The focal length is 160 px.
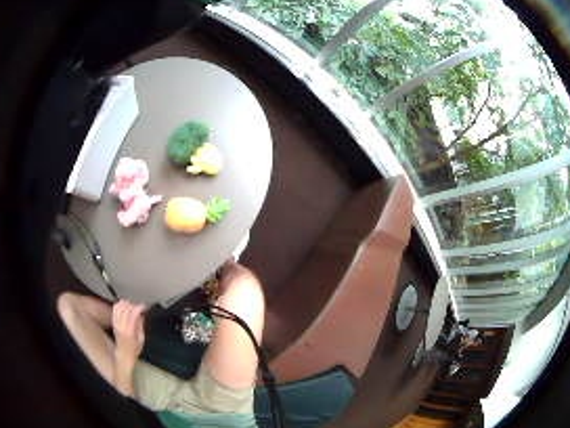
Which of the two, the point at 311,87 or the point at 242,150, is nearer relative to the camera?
the point at 242,150

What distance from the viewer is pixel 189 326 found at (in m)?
0.615

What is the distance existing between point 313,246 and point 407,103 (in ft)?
5.441

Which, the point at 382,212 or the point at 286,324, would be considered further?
the point at 382,212

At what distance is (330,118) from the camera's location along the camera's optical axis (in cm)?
128.0

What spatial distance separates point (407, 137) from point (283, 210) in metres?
1.582

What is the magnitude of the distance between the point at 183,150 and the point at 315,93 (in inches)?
48.76

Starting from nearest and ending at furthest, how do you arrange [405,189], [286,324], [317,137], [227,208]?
[227,208] → [286,324] → [405,189] → [317,137]

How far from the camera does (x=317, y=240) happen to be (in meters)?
1.328

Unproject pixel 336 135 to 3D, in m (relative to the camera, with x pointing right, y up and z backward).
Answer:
(0.495, 0.781, -1.396)

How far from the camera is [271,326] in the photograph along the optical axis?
76.0 cm

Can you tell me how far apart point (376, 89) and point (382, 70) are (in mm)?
209

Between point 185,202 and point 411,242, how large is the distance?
264.9cm

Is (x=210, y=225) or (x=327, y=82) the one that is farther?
(x=327, y=82)

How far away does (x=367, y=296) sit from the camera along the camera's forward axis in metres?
0.756

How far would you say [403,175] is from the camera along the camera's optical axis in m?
1.147

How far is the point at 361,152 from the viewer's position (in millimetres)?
1351

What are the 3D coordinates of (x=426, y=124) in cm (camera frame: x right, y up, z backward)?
(139.4, 88.8, -103.2)

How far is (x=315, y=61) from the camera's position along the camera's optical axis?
1.144 metres

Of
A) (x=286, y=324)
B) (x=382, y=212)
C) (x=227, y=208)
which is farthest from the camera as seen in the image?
(x=382, y=212)

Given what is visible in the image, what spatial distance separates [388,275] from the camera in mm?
879

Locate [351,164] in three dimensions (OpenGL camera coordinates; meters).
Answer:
(0.714, 0.538, -1.579)

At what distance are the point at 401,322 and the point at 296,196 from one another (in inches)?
105.26
